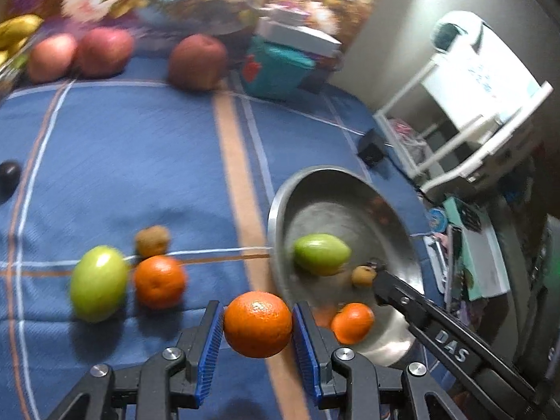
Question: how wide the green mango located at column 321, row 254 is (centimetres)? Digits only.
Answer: 4.8

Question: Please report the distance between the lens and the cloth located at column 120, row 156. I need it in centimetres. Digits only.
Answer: 19.3

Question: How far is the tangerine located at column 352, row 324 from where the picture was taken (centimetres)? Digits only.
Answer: 19.6

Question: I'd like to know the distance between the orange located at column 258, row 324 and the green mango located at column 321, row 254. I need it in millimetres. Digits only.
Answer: 117

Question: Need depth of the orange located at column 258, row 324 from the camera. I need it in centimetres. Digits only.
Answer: 11.2

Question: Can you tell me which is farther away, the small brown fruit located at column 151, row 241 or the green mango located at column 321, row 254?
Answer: green mango

